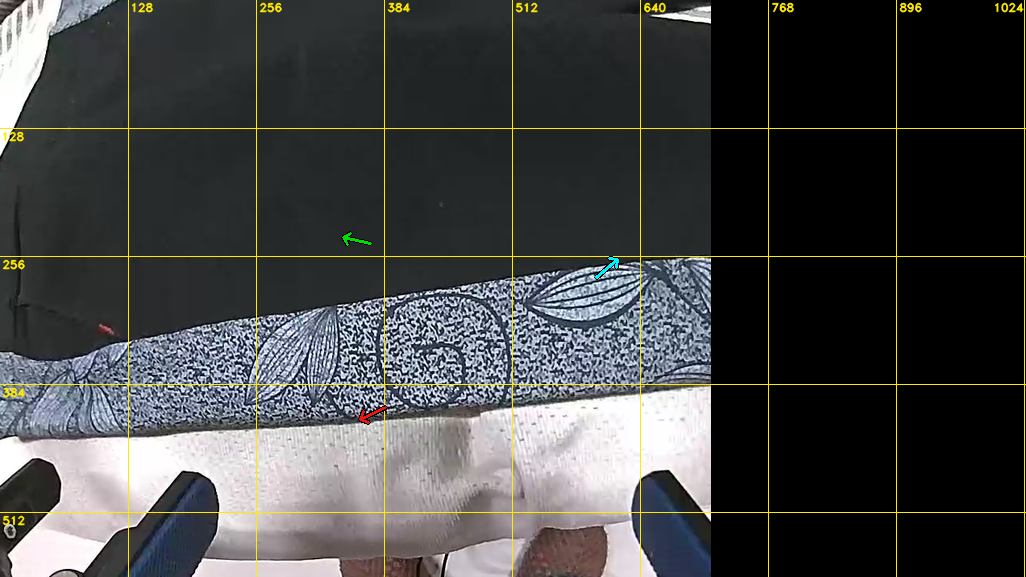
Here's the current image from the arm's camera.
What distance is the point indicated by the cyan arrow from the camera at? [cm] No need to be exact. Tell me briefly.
Somewhere near 17 cm.

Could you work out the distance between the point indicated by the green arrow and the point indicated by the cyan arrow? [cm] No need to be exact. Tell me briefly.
Around 10 cm.

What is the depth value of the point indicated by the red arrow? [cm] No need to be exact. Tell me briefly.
Estimated at 19 cm.

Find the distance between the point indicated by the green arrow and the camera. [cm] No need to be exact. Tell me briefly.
It's about 19 cm away.

